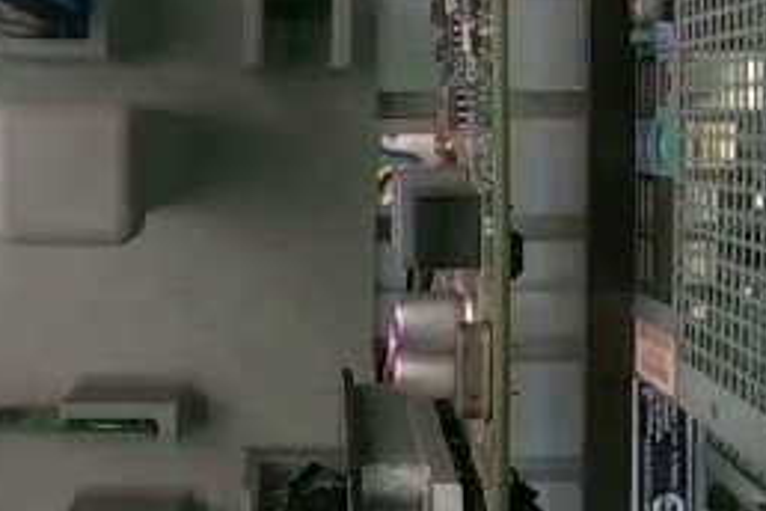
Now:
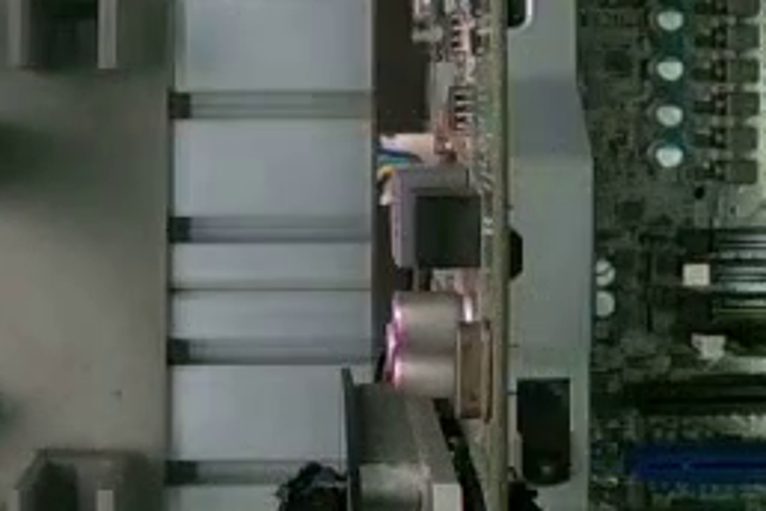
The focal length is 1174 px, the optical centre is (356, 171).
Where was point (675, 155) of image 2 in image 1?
out of view
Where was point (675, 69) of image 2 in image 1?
out of view
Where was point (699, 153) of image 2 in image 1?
out of view
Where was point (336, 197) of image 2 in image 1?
[541, 196]
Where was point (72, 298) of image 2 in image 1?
[281, 297]
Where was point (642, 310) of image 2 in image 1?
out of view
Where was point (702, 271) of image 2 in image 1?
out of view
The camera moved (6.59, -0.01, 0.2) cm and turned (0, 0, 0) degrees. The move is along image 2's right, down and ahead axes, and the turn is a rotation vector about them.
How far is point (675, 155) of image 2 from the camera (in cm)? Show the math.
Same point in image 1: out of view, so can't triangulate
Depth ≈ 35.3 cm
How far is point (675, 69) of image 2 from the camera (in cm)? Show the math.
Same point in image 1: out of view, so can't triangulate
Depth ≈ 35.2 cm
